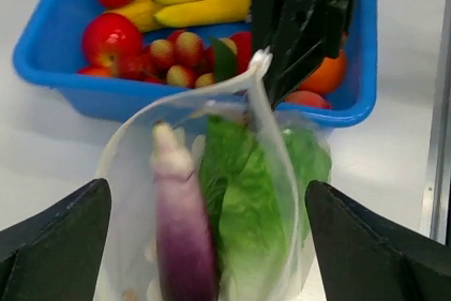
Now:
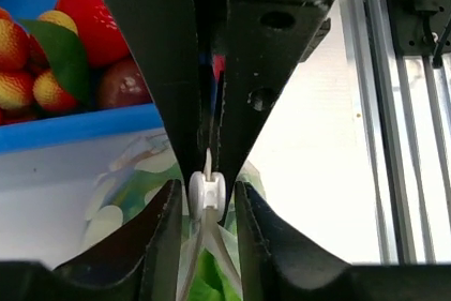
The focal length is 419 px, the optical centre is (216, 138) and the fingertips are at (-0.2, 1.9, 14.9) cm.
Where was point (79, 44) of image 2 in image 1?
[235, 60]
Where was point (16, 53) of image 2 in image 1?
[196, 55]
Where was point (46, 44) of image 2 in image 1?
[218, 53]
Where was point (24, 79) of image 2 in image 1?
[192, 74]
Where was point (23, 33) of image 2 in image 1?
[203, 46]
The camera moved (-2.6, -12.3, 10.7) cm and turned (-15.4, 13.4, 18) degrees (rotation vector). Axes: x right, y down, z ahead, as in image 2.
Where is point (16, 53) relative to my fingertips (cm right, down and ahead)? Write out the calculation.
Same point in image 1: (196, 55)
Lens distortion: small
With the camera's turn undone = (196, 55) rotated by (15.4, -13.4, -18) degrees = (41, -49)
Shift in y = -49 − 53 = -102 px
Pixels from centre = -49 − 138 = -187 px
Depth = (focal length × move down − pixels from centre × move ahead) ÷ shift = (419 × (-12.3) − (-187) × 10.7) ÷ (-102) = (-5153.7 − (-2000.9)) ÷ (-102) = -3152.8 ÷ (-102) = 30.9 cm
Right of the camera ≈ -14.9 cm
Down from the camera ≈ -6.4 cm
From the fingertips = (right, down, depth) − fingertips = (-14.9, -6.4, 30.9) − (-0.2, 1.9, 14.9) = (-14.7, -8.3, 16.0) cm
Between the fingers? no
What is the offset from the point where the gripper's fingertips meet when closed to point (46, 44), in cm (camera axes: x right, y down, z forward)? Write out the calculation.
Same point in image 1: (218, 53)
Lens distortion: small
With the camera's turn undone = (218, 53) rotated by (15.4, -13.4, -18) degrees = (65, -58)
Shift in y = -58 − 44 = -102 px
Pixels from centre = -58 − 138 = -196 px
Depth = (focal length × move down − pixels from centre × move ahead) ÷ shift = (419 × (-12.3) − (-196) × 10.7) ÷ (-102) = (-5153.7 − (-2097.2)) ÷ (-102) = -3056.5 ÷ (-102) = 30.0 cm
Right of the camera = (x − centre x) × depth ÷ focal length = (46 − 216) × 30.0 ÷ 419 = -12.2 cm
Down from the camera = (y − centre y) × depth ÷ focal length = (44 − 138) × 30.0 ÷ 419 = -6.7 cm
From the fingertips = (right, down, depth) − fingertips = (-12.2, -6.7, 30.0) − (-0.2, 1.9, 14.9) = (-12.0, -8.6, 15.1) cm
Between the fingers? no
